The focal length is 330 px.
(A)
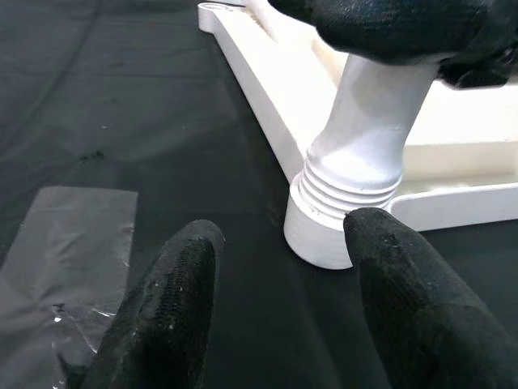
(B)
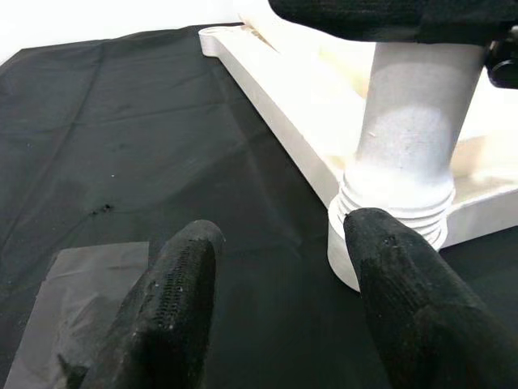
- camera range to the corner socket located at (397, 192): 13.9 cm
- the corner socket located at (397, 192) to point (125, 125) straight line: 31.4 cm
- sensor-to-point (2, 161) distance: 32.1 cm
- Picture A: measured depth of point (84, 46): 42.9 cm
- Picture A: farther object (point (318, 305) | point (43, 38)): Point (43, 38)
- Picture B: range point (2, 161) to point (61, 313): 21.7 cm
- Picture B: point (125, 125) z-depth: 36.2 cm
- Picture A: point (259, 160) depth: 28.7 cm
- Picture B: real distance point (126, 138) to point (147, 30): 43.2 cm
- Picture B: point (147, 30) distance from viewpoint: 66.1 cm
